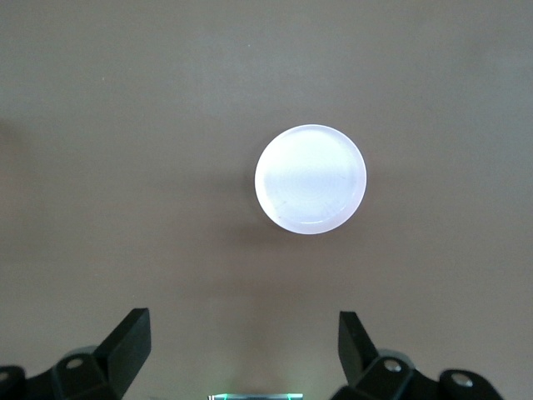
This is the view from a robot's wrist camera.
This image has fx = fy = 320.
- How wide is the white plate at pixel (x=311, y=171), so I know how far to open the claw?
a) 9.2 centimeters b) 18.4 centimeters c) 13.0 centimeters
- b
- depth of the white plate at pixel (x=311, y=171)
a) 30.7 centimeters b) 54.5 centimeters c) 17.3 centimeters
- b
